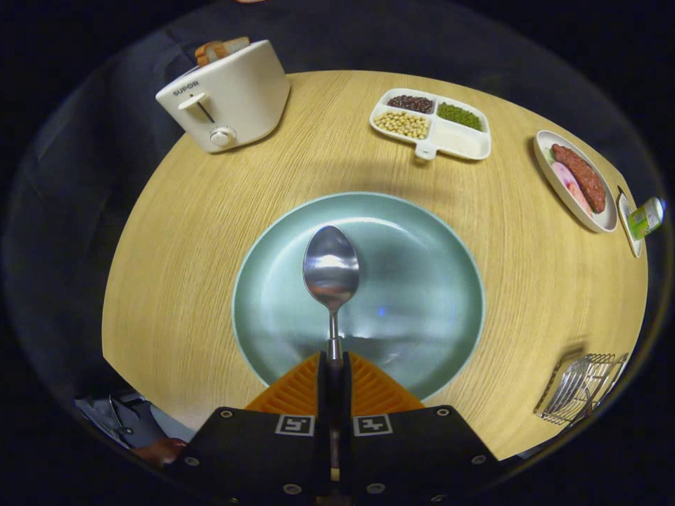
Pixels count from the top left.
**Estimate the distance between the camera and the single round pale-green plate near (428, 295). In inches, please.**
It's roughly 7.4in from the lens.

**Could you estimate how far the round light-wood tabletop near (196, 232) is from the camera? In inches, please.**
I'd say 10.0in.

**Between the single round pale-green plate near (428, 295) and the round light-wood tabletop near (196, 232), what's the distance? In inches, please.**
Close to 10.9in.

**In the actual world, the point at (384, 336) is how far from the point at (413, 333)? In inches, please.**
1.0in

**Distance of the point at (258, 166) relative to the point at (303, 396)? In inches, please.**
Somewhere around 11.7in.

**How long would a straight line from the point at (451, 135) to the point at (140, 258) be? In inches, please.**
It comes to 19.3in.

